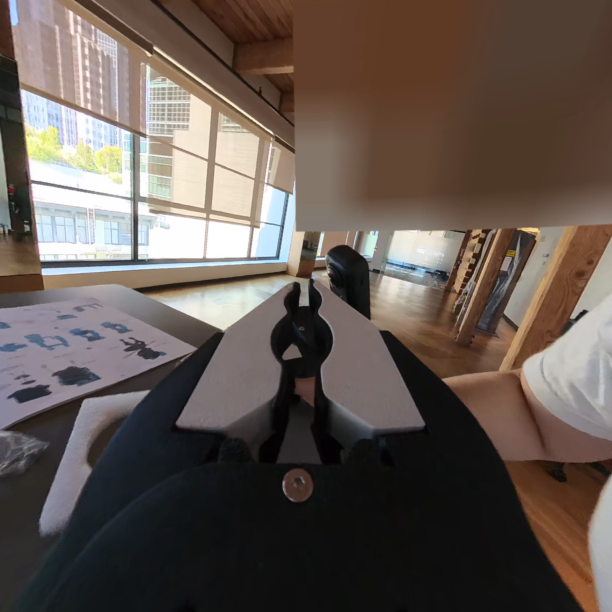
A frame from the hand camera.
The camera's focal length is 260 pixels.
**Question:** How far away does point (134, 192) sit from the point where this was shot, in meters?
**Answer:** Approximately 3.317 m.

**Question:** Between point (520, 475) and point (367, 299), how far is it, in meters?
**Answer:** About 2.110 m apart.

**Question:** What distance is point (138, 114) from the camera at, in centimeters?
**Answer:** Estimated at 300.9 cm.

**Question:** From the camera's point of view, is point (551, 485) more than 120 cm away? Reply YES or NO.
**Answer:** YES

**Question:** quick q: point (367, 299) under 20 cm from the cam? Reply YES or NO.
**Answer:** NO

